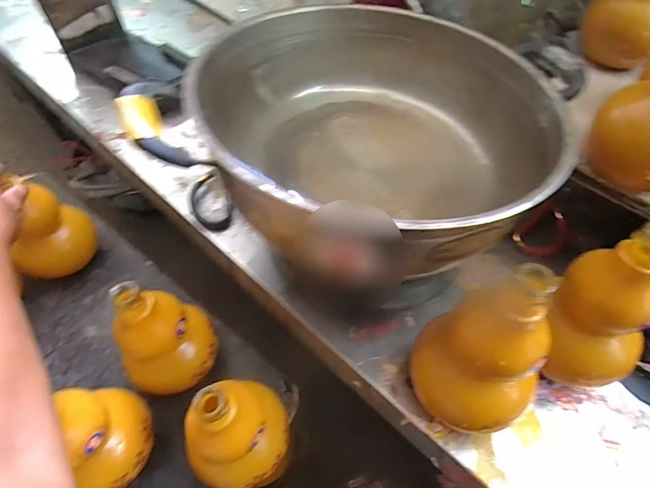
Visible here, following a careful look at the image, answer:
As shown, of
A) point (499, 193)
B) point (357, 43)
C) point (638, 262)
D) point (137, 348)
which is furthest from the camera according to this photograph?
point (357, 43)

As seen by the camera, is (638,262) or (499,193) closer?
(638,262)

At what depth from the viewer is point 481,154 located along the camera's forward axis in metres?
0.393

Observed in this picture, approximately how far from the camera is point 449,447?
34.8 cm

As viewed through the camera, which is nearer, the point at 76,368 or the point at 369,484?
the point at 76,368

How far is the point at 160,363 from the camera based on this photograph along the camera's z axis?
1.455 feet

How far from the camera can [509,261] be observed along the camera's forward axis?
1.556 ft

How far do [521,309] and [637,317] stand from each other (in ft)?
0.424

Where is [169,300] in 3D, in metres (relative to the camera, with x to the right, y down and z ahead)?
(-0.157, 0.057, 0.413)

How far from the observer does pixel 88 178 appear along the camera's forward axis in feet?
3.504

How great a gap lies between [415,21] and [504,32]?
0.573ft

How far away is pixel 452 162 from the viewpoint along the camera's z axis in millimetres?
395

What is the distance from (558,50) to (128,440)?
571 mm

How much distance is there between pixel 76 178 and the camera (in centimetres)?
105.8

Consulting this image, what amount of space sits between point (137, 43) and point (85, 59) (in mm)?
90

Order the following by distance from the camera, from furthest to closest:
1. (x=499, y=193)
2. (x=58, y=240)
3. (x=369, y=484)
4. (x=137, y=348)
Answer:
1. (x=369, y=484)
2. (x=58, y=240)
3. (x=137, y=348)
4. (x=499, y=193)

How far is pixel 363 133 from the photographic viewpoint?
0.429 metres

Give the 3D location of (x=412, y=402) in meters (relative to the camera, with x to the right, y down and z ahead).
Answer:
(0.081, 0.146, 0.368)

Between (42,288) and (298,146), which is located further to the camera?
(42,288)

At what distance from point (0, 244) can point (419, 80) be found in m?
0.448

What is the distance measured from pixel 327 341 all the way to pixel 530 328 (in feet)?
0.645

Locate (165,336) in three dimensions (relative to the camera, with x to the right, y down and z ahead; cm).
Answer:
(-16.1, 9.4, 41.5)

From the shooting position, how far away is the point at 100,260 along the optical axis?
1.962ft
